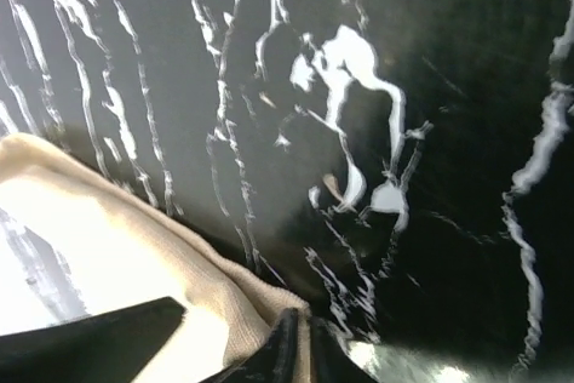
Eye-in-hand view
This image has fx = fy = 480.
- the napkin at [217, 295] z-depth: 7 inches
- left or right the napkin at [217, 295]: Left
